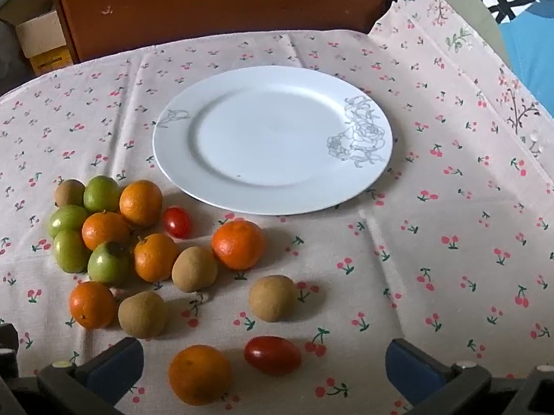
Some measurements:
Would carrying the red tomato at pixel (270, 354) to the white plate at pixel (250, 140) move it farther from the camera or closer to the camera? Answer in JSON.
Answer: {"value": "farther"}
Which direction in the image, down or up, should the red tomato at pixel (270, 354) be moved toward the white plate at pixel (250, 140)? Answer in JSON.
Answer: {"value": "up"}
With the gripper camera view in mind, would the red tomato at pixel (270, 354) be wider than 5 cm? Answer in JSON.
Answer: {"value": false}
